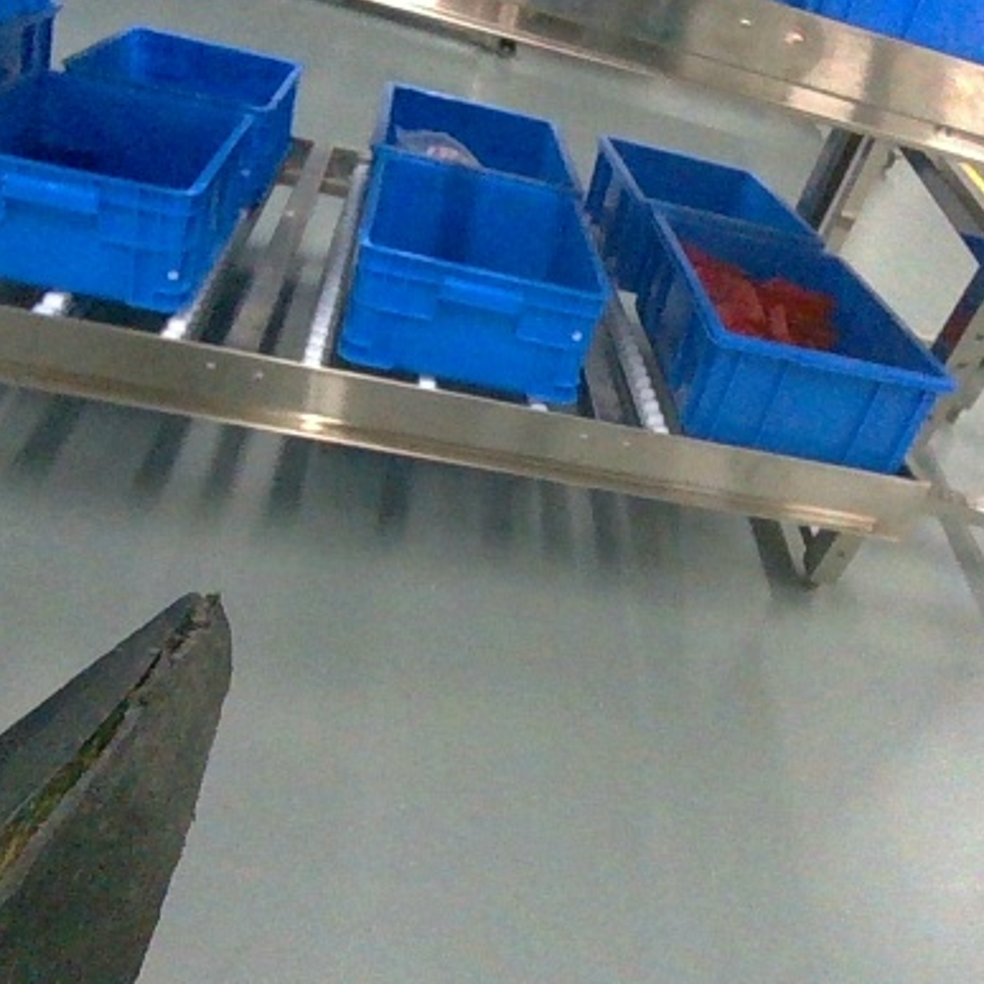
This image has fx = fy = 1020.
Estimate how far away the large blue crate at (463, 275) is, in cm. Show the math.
True size ≈ 30.4 cm
Endpoints: (358, 255), (602, 303)
Apparent size = sqrt((602 - 358)^2 + (303 - 255)^2) = 249 px
Distance from the camera = focal length * true size / apparent size = 1020 * 30.4 / 249 = 124.5 cm
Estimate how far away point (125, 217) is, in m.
1.192
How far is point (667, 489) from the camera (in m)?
1.394
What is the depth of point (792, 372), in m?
1.346
